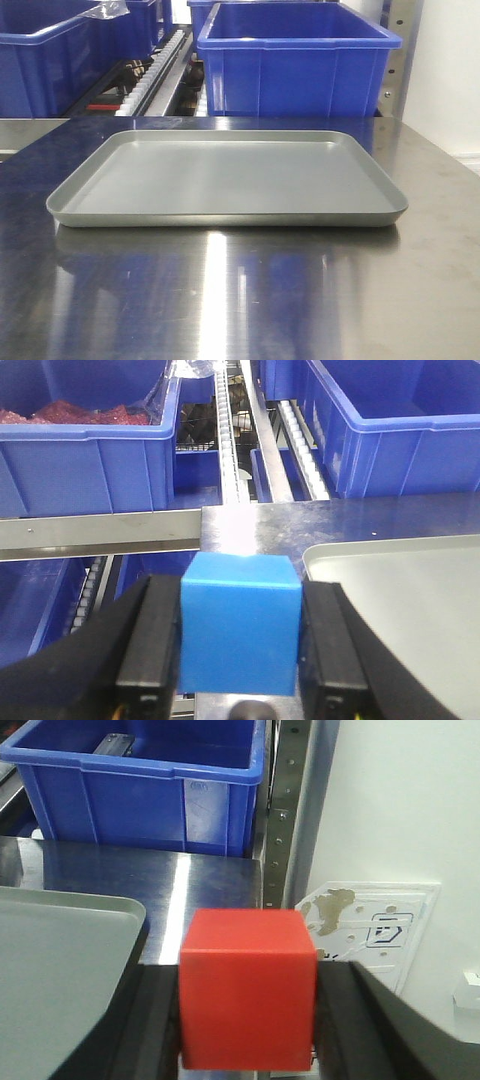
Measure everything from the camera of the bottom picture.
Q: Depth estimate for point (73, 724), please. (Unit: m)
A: 0.695 meters
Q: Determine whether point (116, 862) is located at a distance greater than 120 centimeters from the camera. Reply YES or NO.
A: NO
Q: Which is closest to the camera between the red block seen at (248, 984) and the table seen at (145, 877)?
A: The red block
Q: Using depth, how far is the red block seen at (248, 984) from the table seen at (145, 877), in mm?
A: 476 millimeters
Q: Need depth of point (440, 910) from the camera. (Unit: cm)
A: 91.2 centimeters
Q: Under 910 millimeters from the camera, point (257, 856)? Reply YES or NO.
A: YES
